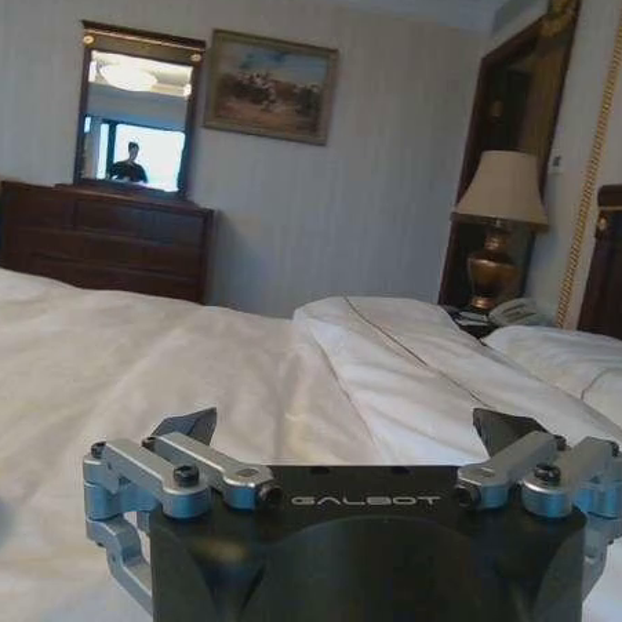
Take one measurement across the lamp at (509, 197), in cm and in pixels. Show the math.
True size ≈ 59.6 cm
Edge pixels: (470, 278), (531, 154)
Size in the image = √((531 - 470)² + (278 - 154)²) = 138 px
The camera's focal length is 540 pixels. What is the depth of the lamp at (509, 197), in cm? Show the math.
Distance from the camera = focal length · true size / size in the image = 540 · 59.6 / 138 = 233.2 cm
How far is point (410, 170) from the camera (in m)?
3.65
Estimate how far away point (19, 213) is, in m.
2.98
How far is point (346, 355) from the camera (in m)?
1.08
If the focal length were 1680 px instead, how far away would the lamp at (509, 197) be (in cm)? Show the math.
Distance from the camera = focal length · true size / size in the image = 1680 · 59.6 / 138 = 725.6 cm
